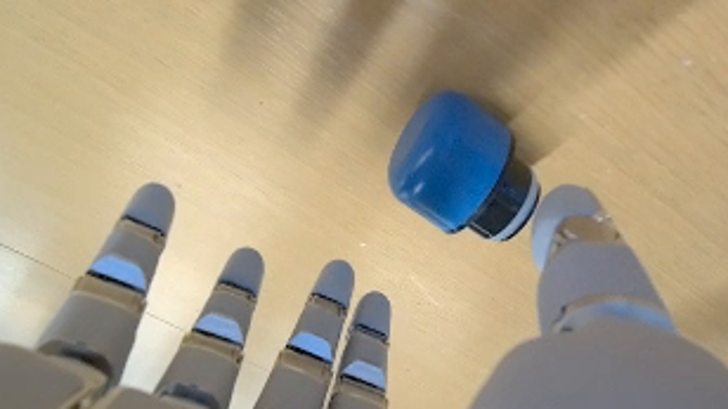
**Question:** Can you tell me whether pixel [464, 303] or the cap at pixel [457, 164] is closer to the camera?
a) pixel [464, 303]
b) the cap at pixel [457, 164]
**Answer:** b

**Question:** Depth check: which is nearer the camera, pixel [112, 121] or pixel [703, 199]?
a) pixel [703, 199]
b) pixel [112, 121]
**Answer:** a

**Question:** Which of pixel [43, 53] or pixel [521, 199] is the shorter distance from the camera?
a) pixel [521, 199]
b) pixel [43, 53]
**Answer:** a

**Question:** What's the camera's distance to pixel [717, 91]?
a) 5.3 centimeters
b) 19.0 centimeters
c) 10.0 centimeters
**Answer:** b

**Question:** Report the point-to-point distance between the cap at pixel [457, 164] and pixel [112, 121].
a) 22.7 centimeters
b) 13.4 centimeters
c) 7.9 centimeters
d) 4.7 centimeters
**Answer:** a

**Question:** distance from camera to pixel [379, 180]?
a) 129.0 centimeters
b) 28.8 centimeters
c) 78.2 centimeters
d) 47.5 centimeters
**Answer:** b

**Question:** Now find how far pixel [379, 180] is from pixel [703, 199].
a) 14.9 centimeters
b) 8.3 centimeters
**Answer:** a

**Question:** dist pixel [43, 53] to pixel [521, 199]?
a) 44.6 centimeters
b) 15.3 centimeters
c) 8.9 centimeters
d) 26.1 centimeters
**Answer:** d

